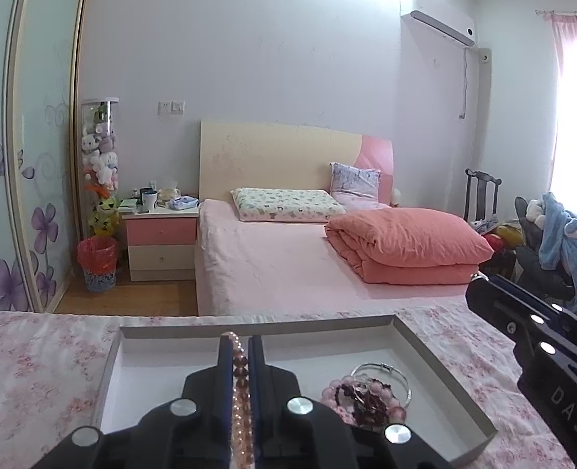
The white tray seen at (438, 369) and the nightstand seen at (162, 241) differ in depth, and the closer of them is the white tray.
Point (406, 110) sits 2.43 m from the camera.
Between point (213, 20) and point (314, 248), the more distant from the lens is point (213, 20).
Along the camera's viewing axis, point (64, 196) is 1.62 m out.
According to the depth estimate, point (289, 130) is 2.13 m from the camera.
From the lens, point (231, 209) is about 1.92 m away.
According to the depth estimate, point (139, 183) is 1.99 m from the camera.
